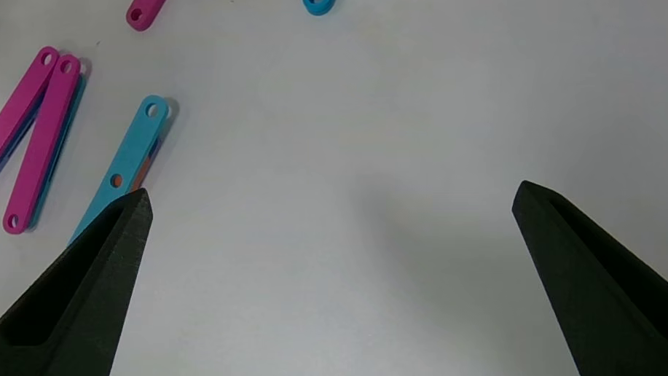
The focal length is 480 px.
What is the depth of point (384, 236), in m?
0.26
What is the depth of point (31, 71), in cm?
33.6
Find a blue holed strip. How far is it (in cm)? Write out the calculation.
Position in the image: (80, 85)
Edge pixels: (29, 230), (84, 77)
Size in pixels = √((84 - 29)² + (230 - 77)²) = 163 px
Physical size ≈ 11.4 cm
Depth = focal length × physical size / size in pixels = 480 × 11.4 / 163 = 33.6 cm
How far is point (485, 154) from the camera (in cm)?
24.6
